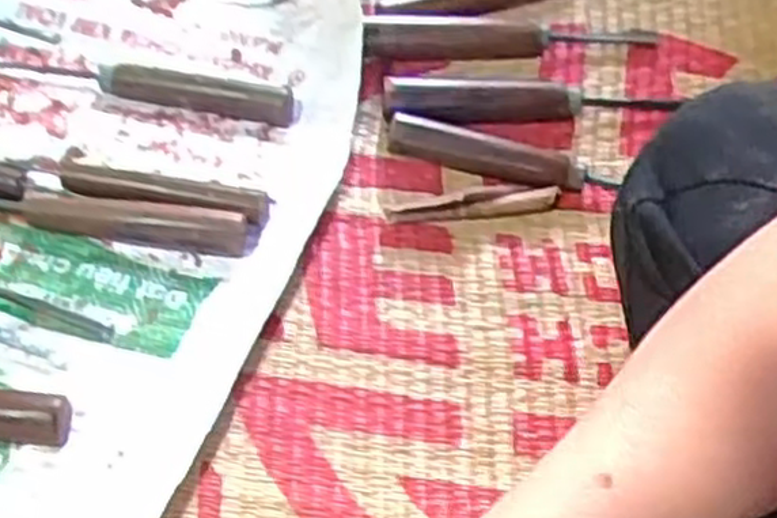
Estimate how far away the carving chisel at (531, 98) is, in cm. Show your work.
Edges: (381, 100), (677, 107)
Real span ≈ 16.3 cm
Span in pixels = sqrt((677 - 381)^2 + (107 - 100)^2) = 296 px
Focal length ≈ 970 px
Depth = focal length * real span / span in pixels = 970 * 16.3 / 296 = 53.4 cm
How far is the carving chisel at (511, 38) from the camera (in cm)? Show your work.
Edges: (362, 38), (660, 38)
Real span ≈ 17.0 cm
Span in pixels = 660 - 362 = 298 px
Depth = focal length * real span / span in pixels = 970 * 17.0 / 298 = 55.3 cm
